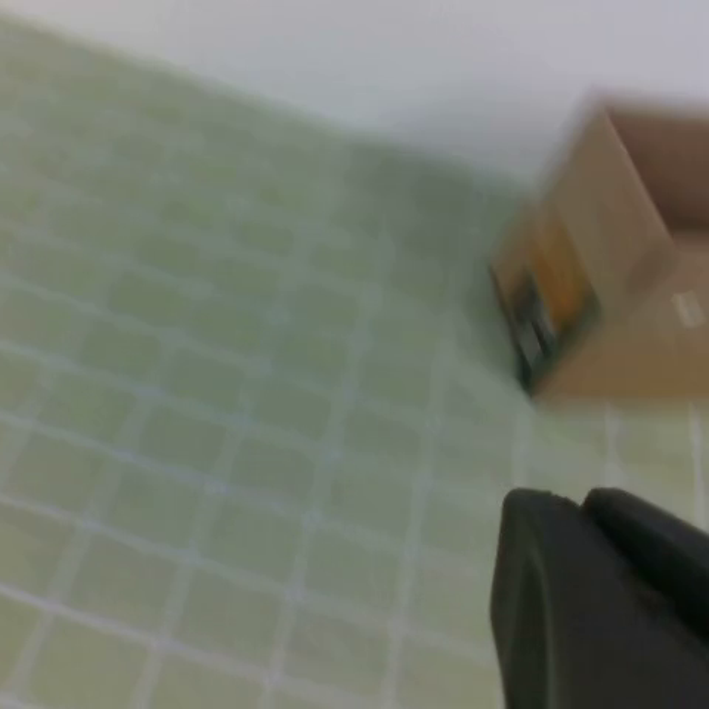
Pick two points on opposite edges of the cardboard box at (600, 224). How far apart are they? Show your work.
Physical size ≈ 14.6 cm
Edge pixels: (600, 108), (600, 398)
Size in pixels = 398 − 108 = 290 px
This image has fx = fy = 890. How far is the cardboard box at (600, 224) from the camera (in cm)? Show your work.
Depth = focal length × physical size / size in pixels = 890 × 14.6 / 290 = 44.8 cm
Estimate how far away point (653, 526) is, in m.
0.098
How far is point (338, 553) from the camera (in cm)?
40.3
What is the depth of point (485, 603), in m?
0.401
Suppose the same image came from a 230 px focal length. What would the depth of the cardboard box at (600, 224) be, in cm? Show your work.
Depth = focal length × physical size / size in pixels = 230 × 14.6 / 290 = 11.6 cm
